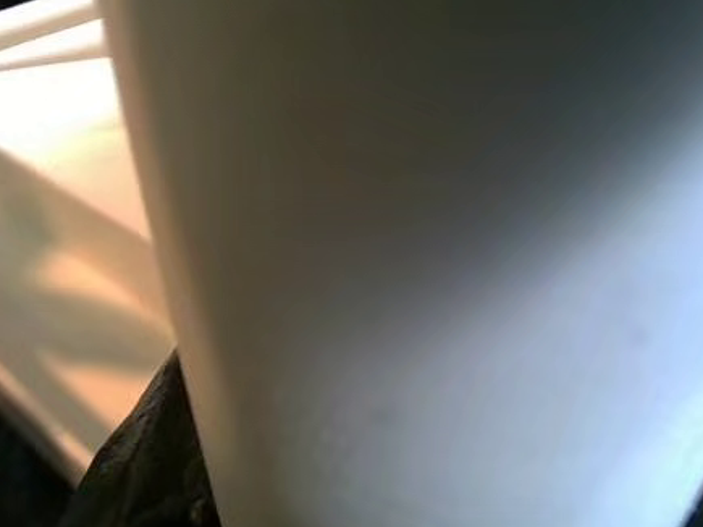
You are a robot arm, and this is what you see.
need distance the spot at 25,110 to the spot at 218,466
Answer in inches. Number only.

10.5

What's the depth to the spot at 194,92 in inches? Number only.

2.0

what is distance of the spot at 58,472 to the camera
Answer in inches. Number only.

6.4

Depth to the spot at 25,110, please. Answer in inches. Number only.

10.9

